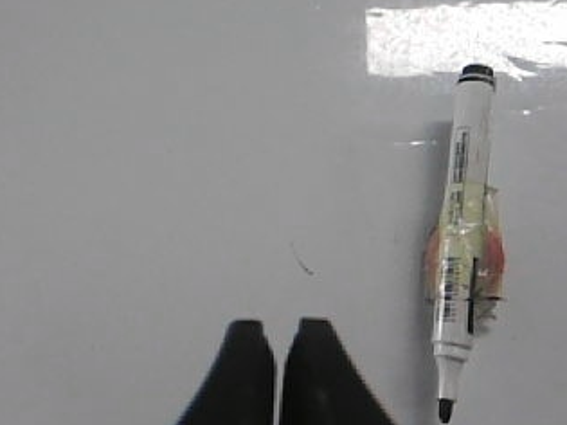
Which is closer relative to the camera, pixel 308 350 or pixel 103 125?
pixel 308 350

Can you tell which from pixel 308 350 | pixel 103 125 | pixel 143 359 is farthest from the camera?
pixel 103 125

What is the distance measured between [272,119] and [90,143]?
7.8 centimetres

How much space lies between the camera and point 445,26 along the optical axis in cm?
39.1

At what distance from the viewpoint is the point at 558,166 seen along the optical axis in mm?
368

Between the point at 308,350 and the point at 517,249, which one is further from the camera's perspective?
the point at 517,249

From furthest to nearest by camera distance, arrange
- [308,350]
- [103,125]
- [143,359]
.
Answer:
1. [103,125]
2. [143,359]
3. [308,350]

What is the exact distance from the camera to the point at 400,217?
14.23 inches

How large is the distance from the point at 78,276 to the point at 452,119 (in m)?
0.168

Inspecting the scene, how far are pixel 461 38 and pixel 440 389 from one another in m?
0.156

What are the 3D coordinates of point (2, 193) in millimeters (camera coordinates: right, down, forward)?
(-116, -8, 367)

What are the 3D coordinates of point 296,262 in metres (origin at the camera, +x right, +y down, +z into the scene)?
(0.005, 0.019, 0.355)

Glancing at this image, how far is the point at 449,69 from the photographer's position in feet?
1.259

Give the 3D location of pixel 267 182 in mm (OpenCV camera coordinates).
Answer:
(-7, -12, 367)

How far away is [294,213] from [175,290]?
57mm

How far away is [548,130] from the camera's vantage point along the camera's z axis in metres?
0.374

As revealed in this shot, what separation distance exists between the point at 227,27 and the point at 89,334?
0.145 meters

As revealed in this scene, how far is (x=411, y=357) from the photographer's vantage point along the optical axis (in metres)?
0.343

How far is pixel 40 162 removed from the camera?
1.217 ft

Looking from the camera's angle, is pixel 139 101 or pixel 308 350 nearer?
pixel 308 350

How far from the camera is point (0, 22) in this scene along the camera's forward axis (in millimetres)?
394

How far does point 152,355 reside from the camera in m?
0.344

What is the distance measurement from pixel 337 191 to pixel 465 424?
101 millimetres
